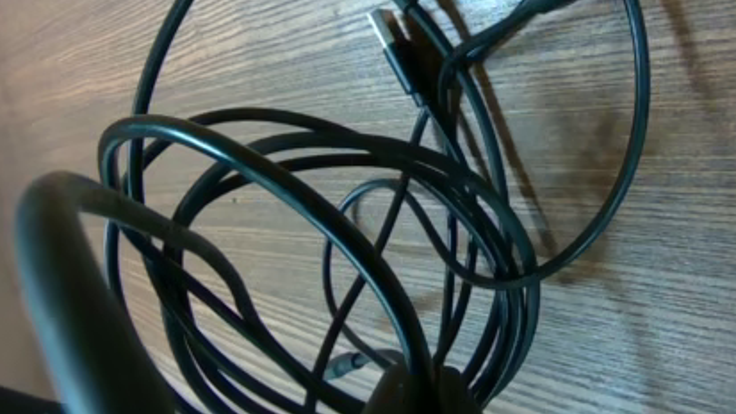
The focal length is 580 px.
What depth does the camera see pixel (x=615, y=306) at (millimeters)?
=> about 171mm
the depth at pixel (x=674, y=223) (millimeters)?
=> about 150mm
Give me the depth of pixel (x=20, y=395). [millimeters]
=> about 159mm
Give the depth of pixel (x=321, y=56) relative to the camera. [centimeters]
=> about 23.1cm
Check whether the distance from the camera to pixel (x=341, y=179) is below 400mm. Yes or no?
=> yes
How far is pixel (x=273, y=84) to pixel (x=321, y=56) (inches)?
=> about 1.5in
